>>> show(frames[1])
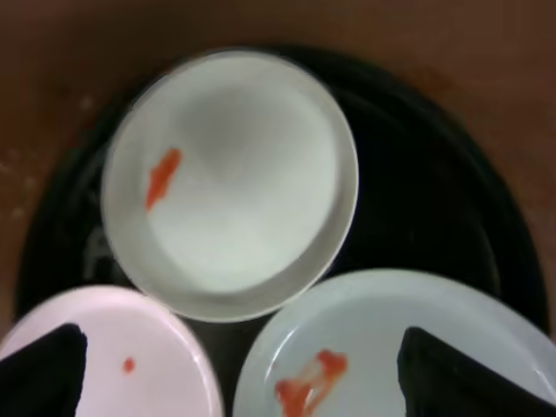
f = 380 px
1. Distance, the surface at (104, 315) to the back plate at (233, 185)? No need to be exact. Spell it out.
one hundred forty millimetres
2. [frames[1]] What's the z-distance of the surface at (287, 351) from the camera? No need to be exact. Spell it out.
two hundred forty millimetres
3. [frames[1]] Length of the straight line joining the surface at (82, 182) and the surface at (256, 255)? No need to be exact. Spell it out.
one hundred sixty-five millimetres
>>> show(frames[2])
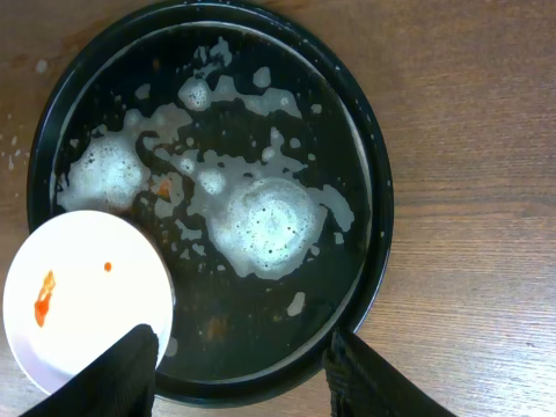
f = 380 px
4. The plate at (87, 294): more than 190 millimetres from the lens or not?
yes
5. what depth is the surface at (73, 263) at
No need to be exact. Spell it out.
three hundred seventy-one millimetres
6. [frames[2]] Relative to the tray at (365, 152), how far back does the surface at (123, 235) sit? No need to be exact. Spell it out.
fifty-six millimetres
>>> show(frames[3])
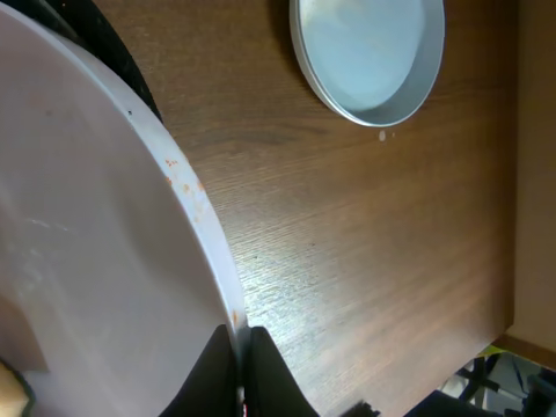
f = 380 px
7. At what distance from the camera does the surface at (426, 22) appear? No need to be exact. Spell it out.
four hundred eight millimetres
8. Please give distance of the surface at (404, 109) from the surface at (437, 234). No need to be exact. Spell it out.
one hundred eighty-one millimetres
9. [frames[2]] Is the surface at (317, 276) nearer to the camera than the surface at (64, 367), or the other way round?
the surface at (317, 276)
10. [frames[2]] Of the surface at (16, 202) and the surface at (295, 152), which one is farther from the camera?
the surface at (16, 202)
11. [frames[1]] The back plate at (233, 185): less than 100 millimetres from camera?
no
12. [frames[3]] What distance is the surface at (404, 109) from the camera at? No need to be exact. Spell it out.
three hundred ninety-one millimetres
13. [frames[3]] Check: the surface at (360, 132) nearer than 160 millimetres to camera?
no
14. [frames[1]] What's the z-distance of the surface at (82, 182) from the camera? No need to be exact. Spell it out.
three hundred four millimetres
